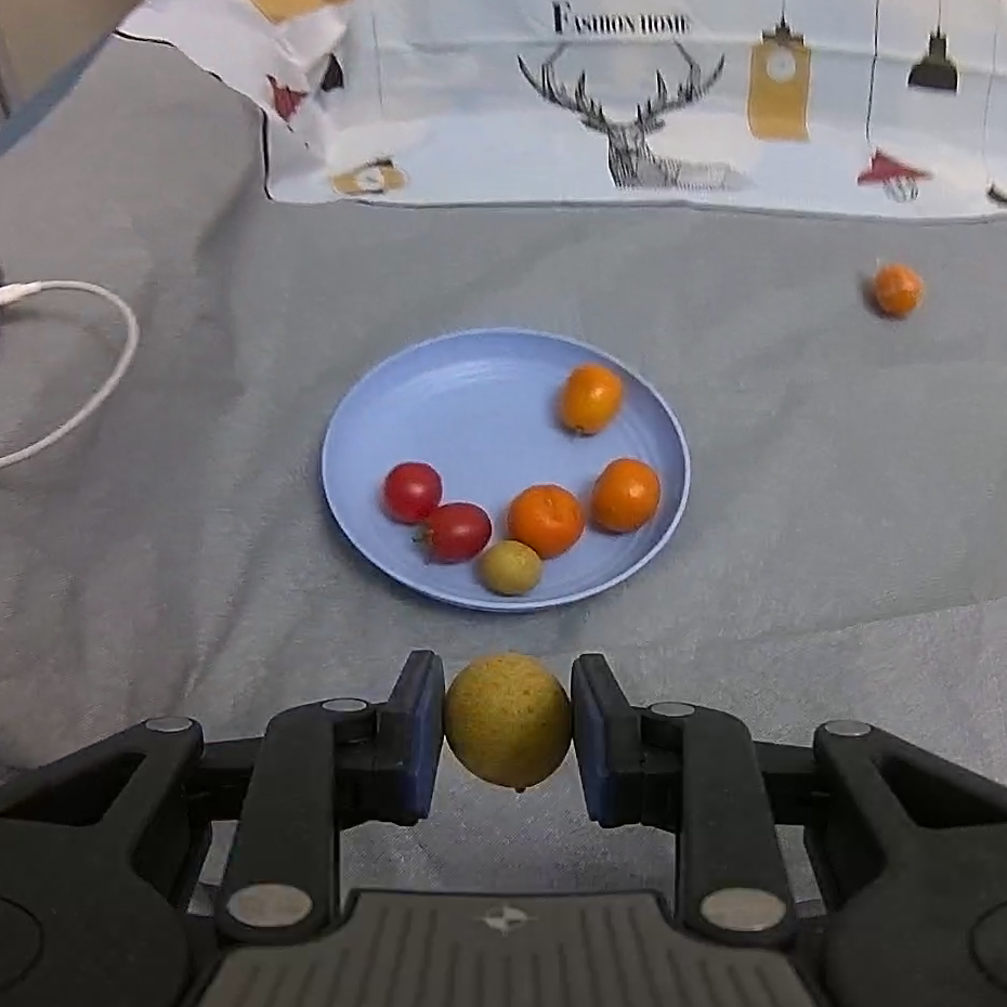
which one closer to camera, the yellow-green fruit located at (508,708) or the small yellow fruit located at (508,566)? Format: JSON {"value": "yellow-green fruit"}
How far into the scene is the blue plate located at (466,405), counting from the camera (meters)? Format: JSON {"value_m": 0.475}
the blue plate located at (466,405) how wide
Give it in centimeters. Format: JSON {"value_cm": 19.7}
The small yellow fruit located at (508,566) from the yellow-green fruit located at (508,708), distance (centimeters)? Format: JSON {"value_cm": 26.3}
